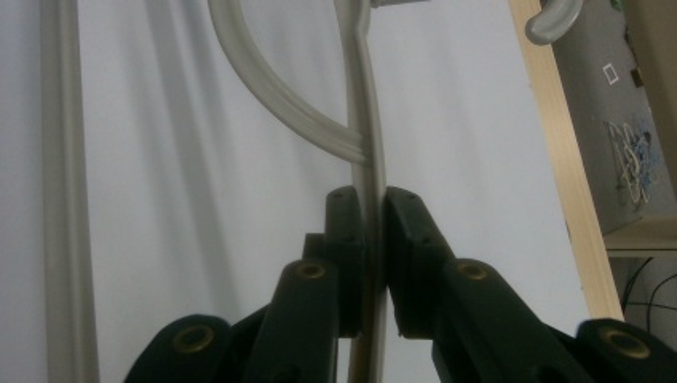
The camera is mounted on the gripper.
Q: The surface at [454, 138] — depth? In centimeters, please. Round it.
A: 27 cm
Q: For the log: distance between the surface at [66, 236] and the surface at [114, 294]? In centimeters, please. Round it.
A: 3 cm
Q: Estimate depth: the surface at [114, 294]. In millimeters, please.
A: 160 mm
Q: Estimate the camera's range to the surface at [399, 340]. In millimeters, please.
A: 222 mm
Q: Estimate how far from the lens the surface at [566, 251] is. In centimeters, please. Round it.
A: 32 cm
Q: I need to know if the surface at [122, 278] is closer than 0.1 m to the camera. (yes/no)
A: No
